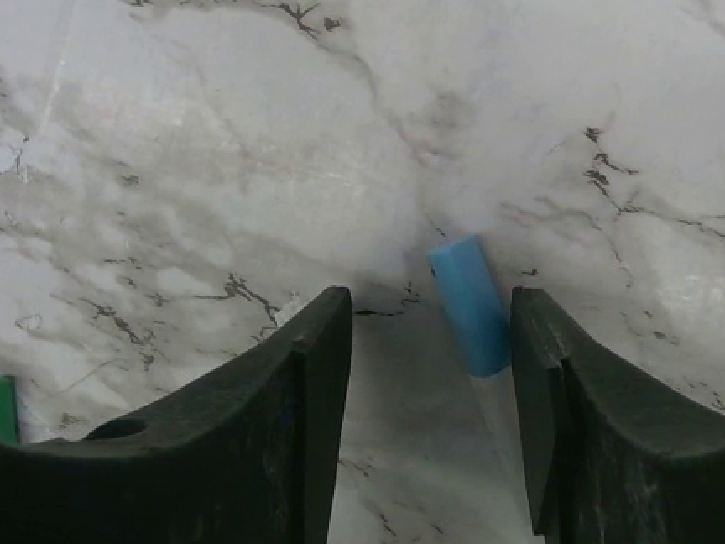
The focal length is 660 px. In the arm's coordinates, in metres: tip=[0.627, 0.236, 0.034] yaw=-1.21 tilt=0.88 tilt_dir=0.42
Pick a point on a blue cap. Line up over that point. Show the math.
Blue cap: at (460, 269)
Going straight down, the gripper lands at: (433, 295)
Gap right in the picture ≈ 0.007 m
Gap up in the picture ≈ 0.006 m
Picture right, in the arm's axes = (cos(yaw), sin(yaw)) = (cos(-1.21), sin(-1.21)) = (0.353, -0.936)
Picture up, in the arm's axes = (-sin(yaw), cos(yaw)) = (0.936, 0.353)
Move = gap right × picture right + gap up × picture up = 0.007 × (0.353, -0.936) + 0.006 × (0.936, 0.353) = (0.008, -0.004) m
Goal = tip + move = (0.627, 0.236) + (0.008, -0.004) = (0.635, 0.232) m
Length of the move = √(0.008² + (-0.004)²) = 0.009 m
Lined up before the move (within 0.02 m)? 0.009 < 0.02, so yes
